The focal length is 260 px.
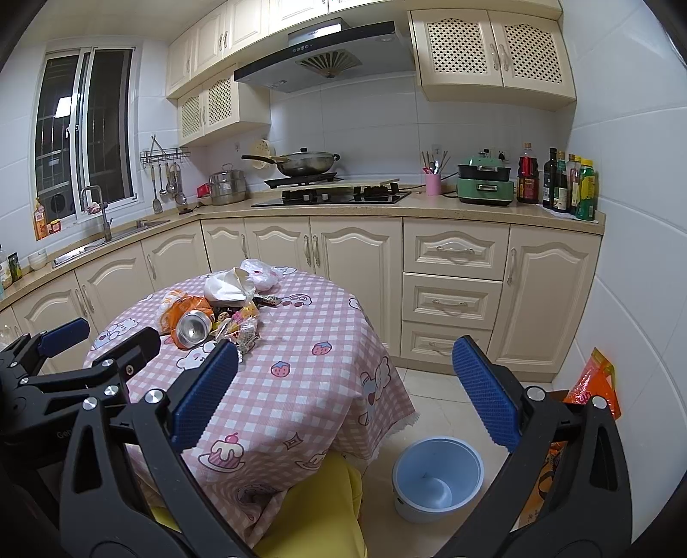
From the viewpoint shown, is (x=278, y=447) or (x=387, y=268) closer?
(x=278, y=447)

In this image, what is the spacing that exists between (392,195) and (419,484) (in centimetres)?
123.0

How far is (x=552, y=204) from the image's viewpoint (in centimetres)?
84.5

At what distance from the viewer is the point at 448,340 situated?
41.88 inches

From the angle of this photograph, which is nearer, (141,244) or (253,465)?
(253,465)

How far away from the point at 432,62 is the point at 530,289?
1.05m

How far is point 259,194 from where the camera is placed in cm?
186.7

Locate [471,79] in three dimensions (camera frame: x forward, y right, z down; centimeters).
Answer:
(85.0, 55.0, -80.2)

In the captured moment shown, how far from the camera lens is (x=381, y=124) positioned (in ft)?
4.51

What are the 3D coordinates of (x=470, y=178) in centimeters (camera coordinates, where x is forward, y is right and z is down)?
(92.8, 49.5, -33.7)

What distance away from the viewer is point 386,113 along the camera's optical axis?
1338 millimetres

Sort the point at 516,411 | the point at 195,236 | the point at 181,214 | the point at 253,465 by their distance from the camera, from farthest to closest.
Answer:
1. the point at 181,214
2. the point at 195,236
3. the point at 253,465
4. the point at 516,411

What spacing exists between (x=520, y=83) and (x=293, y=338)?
4.202ft

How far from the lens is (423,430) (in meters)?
0.88

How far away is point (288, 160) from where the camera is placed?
128.1cm

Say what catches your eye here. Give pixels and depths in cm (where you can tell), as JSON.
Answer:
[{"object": "orange bag", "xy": [595, 382]}, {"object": "can", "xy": [191, 329], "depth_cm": 37.0}, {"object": "candy wrappers", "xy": [243, 335], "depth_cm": 36.5}]

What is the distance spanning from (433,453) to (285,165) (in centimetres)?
140.5

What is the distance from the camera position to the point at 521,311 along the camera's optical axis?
880mm
